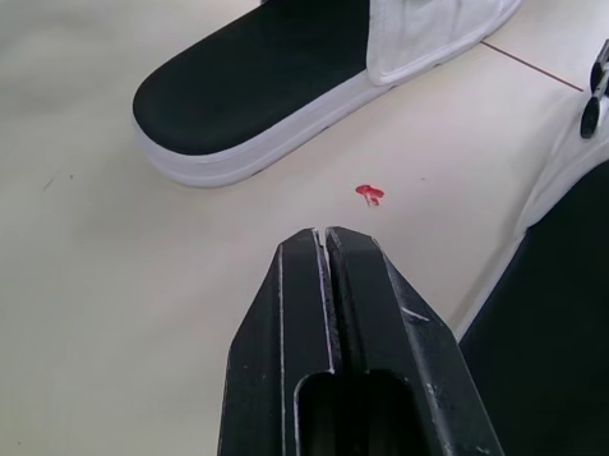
Measure the straight-line distance from the surface at (254,228) to the surface at (398,299). Reply in plain English.
Answer: Just about 5.9 inches.
Measure the straight-line distance from the surface at (225,83) to the surface at (461,178). Reply in plain English.
Answer: Just about 4.7 inches.
Measure the straight-line distance from the surface at (450,344) to the surface at (475,323). Reply in plain English.
Answer: Just about 4.5 inches.
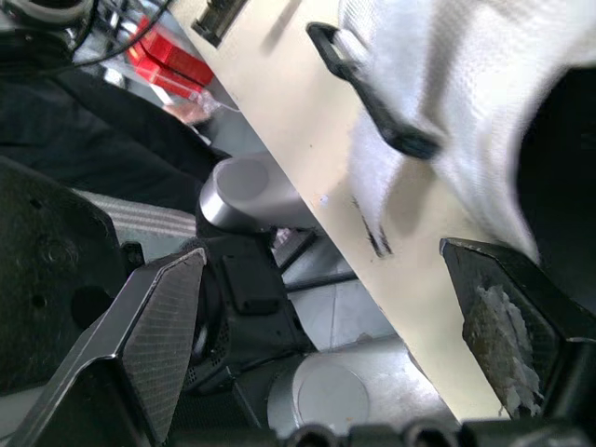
Measure the straight-line distance from the surface at (280,142) to the surface at (188,344). Reply in plain English.
Answer: Just about 5.4 inches.
Measure the straight-line distance from the surface at (537,378) to the surface at (48,52). Reply in plain English.
Answer: Just about 13.6 inches.
Measure the straight-line distance from the surface at (151,408) to the surface at (522,409). Reply in plain English.
Answer: Just about 2.8 inches.
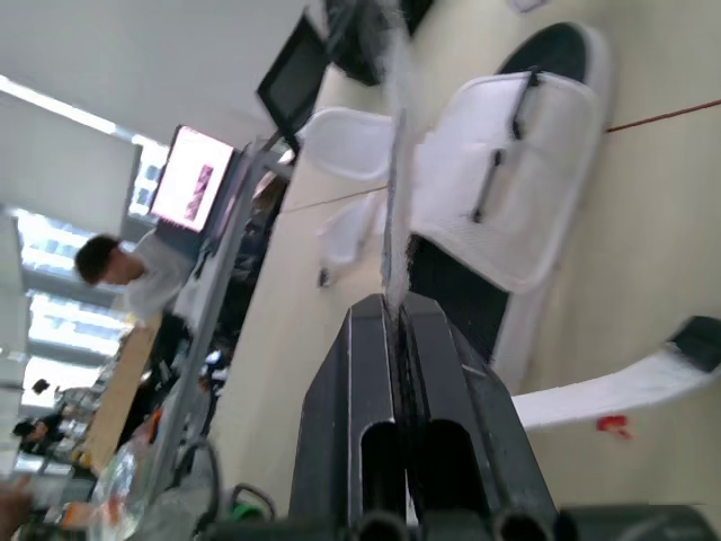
Measure the straight-line distance from the surface at (530,275) to the surface at (522,198). Reply in plain English.
Answer: Just about 1.4 inches.
Measure the straight-line distance from the surface at (338,240) to the surface at (606,47). Reply in plain English.
Answer: Just about 9.7 inches.
Measure the straight-line distance from the surface at (399,434) to the surface at (346,333). Reply in plain English.
Answer: Just about 0.8 inches.
